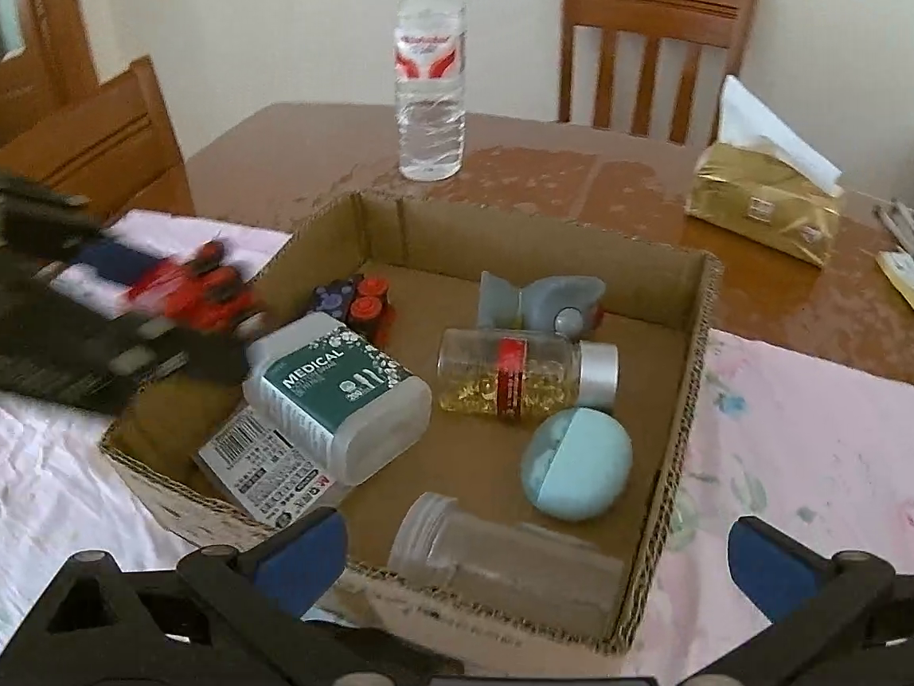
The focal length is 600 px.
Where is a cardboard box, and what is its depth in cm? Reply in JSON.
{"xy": [433, 251], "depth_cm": 40.0}
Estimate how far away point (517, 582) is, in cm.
21.1
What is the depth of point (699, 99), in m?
1.09
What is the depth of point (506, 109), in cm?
127.4
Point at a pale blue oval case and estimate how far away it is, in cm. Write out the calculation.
Pixel: (575, 467)
Edge pixels: (551, 515), (602, 412)
Apparent size = sqrt((602 - 551)^2 + (515 - 412)^2) = 115 px
Physical size ≈ 5.7 cm
Depth = focal length * physical size / apparent size = 600 * 5.7 / 115 = 29.7 cm
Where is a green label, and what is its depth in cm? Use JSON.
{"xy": [331, 377], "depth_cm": 27.1}
